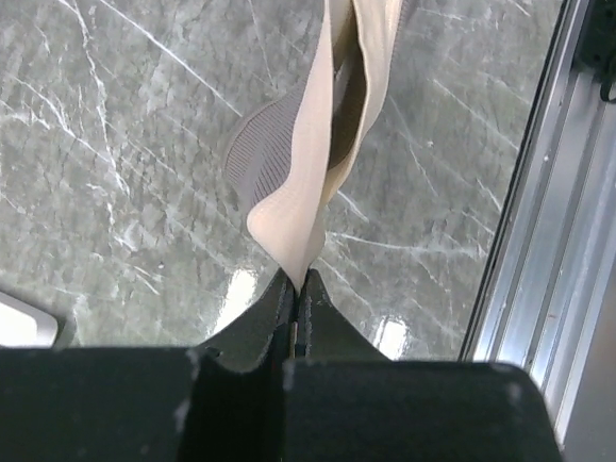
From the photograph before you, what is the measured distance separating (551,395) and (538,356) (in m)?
0.03

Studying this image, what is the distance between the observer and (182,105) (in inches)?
13.92

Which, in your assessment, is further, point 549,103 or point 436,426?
point 549,103

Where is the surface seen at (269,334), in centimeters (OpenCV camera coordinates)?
(-0.8, 2.1, 8.7)

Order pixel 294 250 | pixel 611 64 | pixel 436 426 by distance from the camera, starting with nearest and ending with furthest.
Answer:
pixel 436 426, pixel 294 250, pixel 611 64

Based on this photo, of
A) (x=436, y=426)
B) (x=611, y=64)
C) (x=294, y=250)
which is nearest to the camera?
(x=436, y=426)

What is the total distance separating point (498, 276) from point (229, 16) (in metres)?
0.32

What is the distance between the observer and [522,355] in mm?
333

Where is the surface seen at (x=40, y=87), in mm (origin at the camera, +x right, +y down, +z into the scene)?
(-229, -123, 359)

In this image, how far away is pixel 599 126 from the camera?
0.34 m

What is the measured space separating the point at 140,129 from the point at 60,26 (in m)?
0.12

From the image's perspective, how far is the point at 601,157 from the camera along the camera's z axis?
1.117ft

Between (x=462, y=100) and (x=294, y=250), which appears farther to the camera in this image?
(x=462, y=100)

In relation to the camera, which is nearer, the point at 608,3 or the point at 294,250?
the point at 294,250

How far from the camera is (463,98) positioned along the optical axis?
1.138 ft

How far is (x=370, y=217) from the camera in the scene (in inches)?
13.51

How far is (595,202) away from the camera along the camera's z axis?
0.34 metres

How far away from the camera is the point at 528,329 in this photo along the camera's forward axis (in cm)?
33.4

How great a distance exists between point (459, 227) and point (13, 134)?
385mm

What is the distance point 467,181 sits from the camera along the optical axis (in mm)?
343

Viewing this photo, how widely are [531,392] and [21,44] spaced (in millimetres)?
458

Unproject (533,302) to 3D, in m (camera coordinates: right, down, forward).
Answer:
(0.185, 0.059, 0.335)

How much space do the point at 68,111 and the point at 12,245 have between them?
122 millimetres
